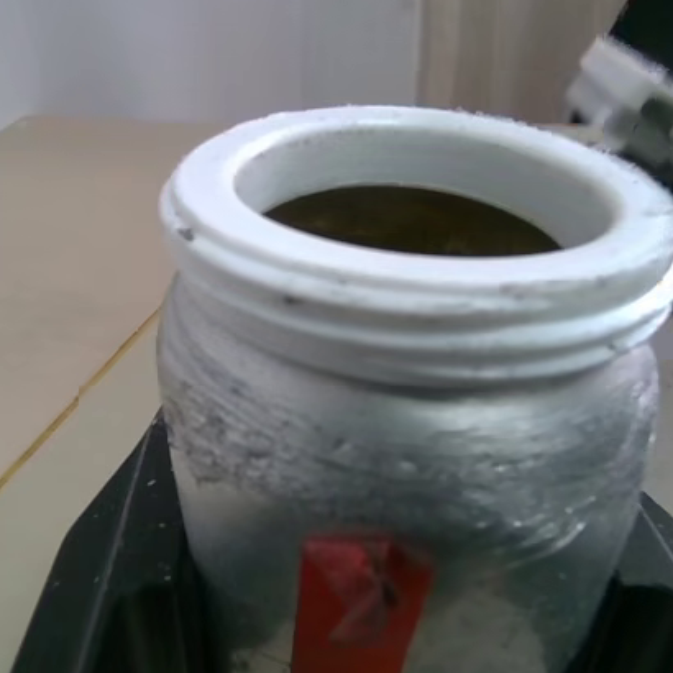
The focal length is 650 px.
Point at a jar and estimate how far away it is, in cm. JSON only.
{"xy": [363, 355], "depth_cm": 5.0}
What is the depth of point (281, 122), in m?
0.064
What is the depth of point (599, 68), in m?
0.242
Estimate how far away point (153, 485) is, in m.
0.069
